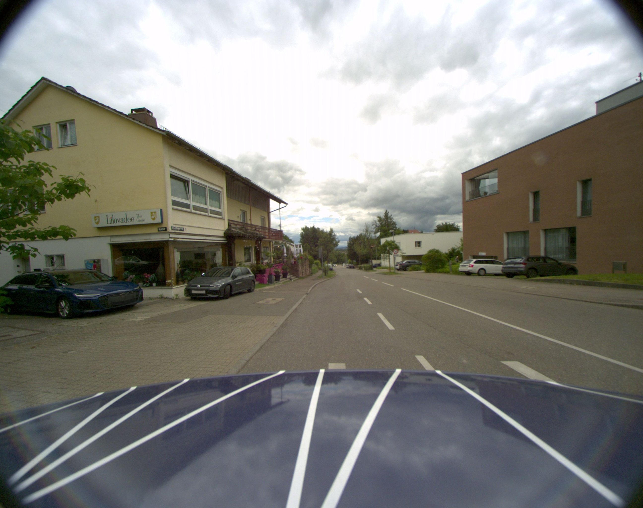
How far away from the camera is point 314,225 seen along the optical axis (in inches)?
2898

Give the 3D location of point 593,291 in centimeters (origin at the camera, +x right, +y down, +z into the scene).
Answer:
(1091, 140, 908)

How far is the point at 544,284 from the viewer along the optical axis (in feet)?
38.3

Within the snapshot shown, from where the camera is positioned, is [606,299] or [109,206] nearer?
[606,299]

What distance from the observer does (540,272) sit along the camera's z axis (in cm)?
1461

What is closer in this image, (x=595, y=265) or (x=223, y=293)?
(x=223, y=293)

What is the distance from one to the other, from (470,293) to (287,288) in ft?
33.7

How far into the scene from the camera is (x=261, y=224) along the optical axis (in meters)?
22.5

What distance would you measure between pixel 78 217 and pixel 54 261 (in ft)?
8.52

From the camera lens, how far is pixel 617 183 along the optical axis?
14.1 m

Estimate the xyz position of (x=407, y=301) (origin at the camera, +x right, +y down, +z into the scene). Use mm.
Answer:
(3113, 1664, 8286)

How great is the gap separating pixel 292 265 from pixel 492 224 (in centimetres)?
2076

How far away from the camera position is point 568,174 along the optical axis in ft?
54.1

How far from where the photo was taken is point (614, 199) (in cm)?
1429

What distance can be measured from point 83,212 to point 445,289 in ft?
57.9

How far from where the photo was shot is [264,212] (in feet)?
75.5

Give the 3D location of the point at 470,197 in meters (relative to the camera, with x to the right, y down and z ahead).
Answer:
(16.73, -6.64, 25.62)

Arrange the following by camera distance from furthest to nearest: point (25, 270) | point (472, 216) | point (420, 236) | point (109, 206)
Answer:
point (420, 236) → point (472, 216) → point (25, 270) → point (109, 206)

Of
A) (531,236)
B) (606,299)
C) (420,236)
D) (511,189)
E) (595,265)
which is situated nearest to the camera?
(606,299)

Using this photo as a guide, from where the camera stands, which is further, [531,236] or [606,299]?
[531,236]

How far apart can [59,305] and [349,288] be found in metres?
11.7

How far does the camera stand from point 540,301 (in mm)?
7940

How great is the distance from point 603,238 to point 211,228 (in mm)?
24804
